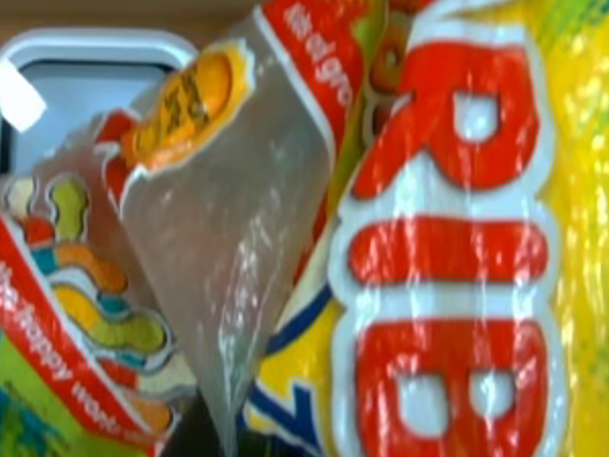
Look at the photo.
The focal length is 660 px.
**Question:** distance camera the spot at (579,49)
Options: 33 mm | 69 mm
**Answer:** 69 mm

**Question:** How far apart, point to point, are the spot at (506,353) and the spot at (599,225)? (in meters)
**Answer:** 0.017 m

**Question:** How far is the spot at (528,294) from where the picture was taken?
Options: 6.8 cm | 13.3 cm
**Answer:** 6.8 cm

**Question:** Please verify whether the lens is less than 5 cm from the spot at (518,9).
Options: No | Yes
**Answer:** No

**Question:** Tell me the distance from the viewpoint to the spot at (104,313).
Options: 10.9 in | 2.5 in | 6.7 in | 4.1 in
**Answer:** 4.1 in

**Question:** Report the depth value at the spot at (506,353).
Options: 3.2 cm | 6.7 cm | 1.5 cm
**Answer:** 6.7 cm

